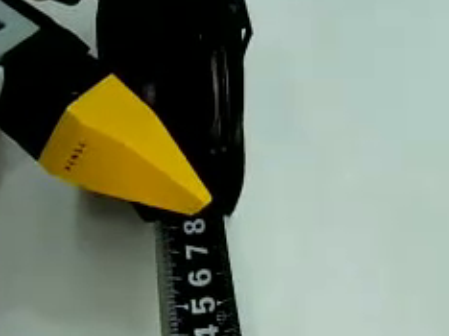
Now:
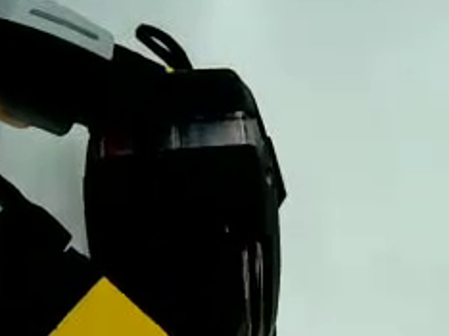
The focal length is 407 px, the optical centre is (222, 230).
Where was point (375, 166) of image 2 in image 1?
[348, 51]
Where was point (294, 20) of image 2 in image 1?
out of view
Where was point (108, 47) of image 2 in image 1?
out of view
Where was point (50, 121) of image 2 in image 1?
out of view
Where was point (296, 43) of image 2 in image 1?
out of view
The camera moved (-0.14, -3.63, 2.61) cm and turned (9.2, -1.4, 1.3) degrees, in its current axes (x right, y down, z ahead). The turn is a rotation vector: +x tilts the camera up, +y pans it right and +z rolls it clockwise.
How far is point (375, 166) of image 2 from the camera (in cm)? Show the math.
Same point in image 1: (348, 51)
Lens distortion: too large to triangulate
Depth by eye ≈ 19.0 cm
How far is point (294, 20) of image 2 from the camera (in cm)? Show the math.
Same point in image 1: out of view, so can't triangulate
Depth by eye ≈ 28.9 cm
